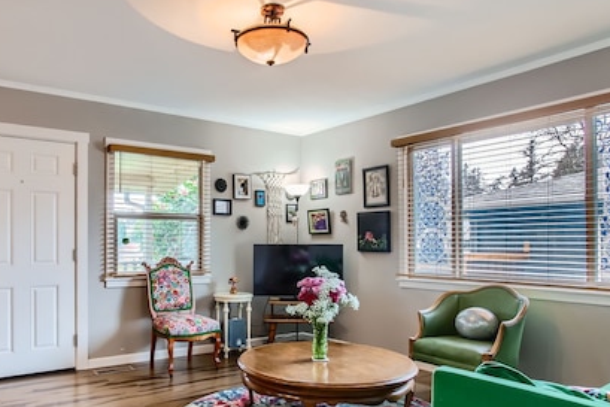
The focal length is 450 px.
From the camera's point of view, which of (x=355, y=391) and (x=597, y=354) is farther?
(x=597, y=354)

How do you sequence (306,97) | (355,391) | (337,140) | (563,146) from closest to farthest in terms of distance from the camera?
(355,391) < (563,146) < (306,97) < (337,140)

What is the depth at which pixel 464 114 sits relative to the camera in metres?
4.19

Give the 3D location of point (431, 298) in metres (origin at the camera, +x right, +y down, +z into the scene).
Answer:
(1.12, 0.88, 4.25)

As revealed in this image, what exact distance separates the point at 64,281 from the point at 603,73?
4.49 m

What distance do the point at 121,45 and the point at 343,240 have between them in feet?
9.95

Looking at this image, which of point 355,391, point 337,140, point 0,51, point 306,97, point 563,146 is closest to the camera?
point 355,391

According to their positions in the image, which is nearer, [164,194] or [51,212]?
[51,212]

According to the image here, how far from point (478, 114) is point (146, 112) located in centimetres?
304

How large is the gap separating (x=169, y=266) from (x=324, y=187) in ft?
6.63

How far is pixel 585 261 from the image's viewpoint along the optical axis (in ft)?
11.4

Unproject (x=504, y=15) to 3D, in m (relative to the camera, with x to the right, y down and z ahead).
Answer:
(1.16, -1.11, 3.02)

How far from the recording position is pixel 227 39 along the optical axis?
308 cm

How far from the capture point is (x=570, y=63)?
12.0ft

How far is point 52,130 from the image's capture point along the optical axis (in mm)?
3863

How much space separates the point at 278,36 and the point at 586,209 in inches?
98.0

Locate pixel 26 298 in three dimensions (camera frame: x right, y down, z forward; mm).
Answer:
(-2459, 836, 3624)

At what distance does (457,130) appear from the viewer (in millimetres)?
4176

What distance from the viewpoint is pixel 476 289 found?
3851 millimetres

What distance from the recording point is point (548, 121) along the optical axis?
3.73m

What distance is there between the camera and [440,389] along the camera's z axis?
1.63m

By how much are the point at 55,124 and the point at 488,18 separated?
347 cm

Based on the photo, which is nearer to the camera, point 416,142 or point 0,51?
point 0,51
